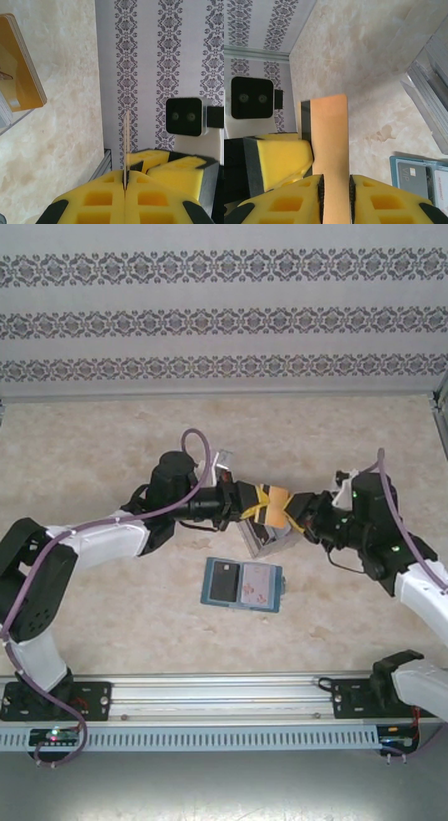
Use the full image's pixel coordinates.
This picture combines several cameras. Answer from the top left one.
Lateral offset, tool tip to the yellow card @ [12, 70]?
a. left by 0.101 meters b. right by 0.101 meters
-> a
Give the depth of the yellow card @ [12, 70] relative to the camera.
a. 0.908 meters b. 0.289 meters c. 0.163 meters d. 0.513 meters
-> c
